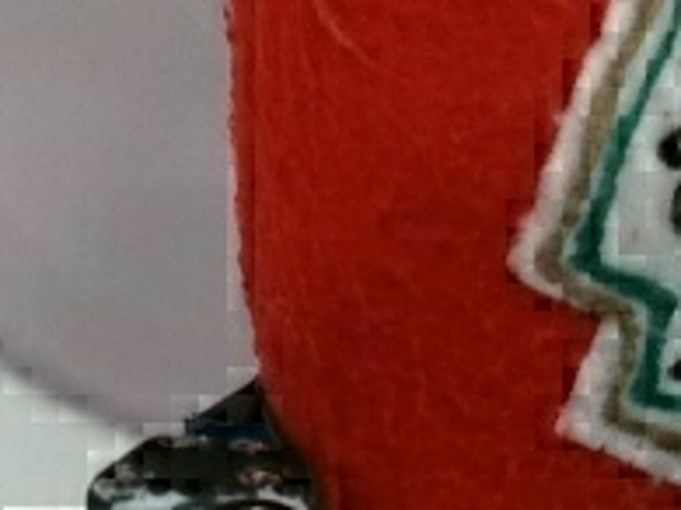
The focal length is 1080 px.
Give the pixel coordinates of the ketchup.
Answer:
(427, 211)

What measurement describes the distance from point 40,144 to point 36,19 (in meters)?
0.033

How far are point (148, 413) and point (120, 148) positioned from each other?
0.071m

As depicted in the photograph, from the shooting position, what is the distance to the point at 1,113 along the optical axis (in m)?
0.279

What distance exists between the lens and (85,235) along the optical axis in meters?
0.281

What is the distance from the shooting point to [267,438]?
0.134 m

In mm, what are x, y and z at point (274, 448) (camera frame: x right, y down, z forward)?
(-8, 24, 132)

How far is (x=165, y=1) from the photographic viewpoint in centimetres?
28.0

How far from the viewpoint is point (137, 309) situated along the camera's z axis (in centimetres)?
28.2

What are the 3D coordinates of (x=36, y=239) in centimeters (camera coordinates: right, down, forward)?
(-8.0, -0.4, 28.0)

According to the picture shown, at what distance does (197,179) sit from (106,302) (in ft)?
0.132

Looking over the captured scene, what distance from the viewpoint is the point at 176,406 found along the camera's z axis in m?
0.282

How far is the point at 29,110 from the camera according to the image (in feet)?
0.917

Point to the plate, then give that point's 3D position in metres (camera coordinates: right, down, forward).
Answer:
(26,106), at (-0.083, -0.039, 0.279)

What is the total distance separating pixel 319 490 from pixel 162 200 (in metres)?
0.167

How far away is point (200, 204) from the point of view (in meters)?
0.283
